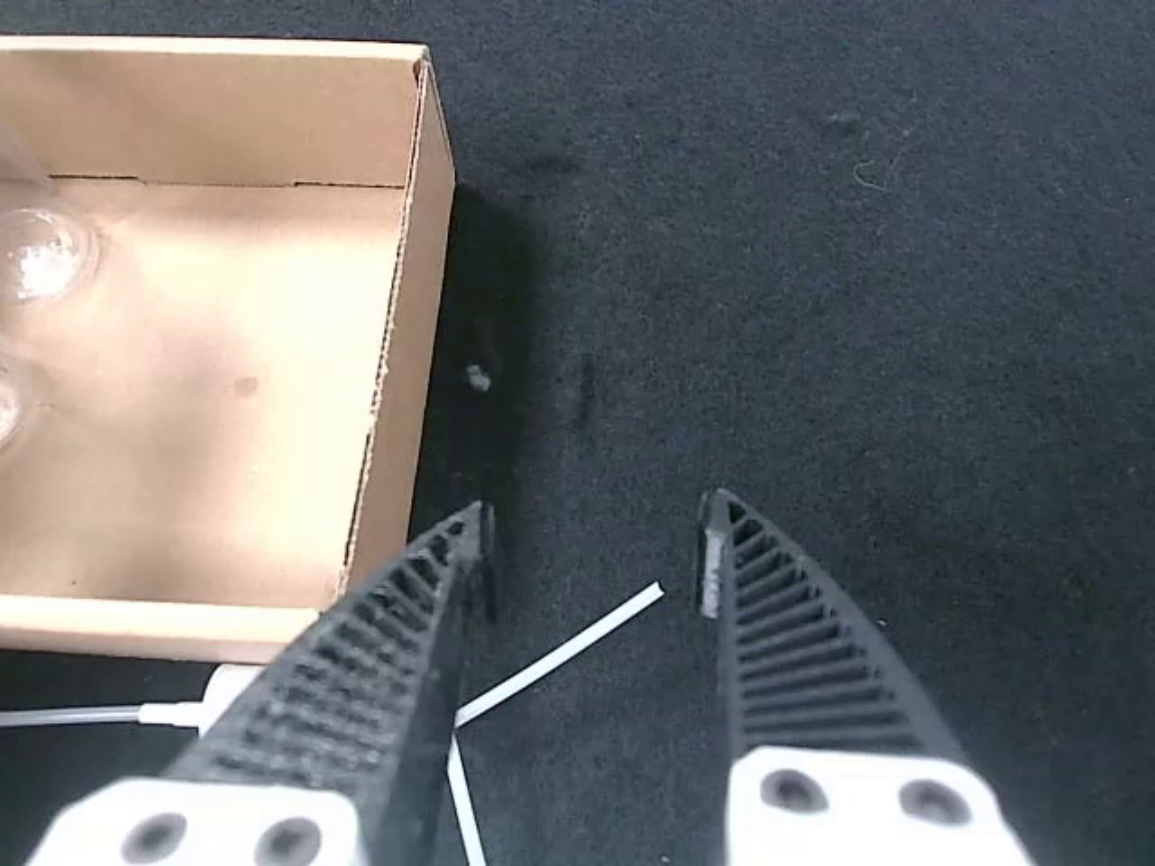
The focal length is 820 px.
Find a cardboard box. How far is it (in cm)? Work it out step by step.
Pixel: (206, 477)
Edge pixels: (227, 40), (227, 659)
Size in the image = 659 - 40 = 619 px
True size ≈ 14.9 cm
Distance = focal length · true size / size in the image = 820 · 14.9 / 619 = 19.7 cm
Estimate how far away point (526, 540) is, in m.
0.209
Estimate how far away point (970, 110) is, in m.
0.252
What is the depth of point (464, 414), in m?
0.223
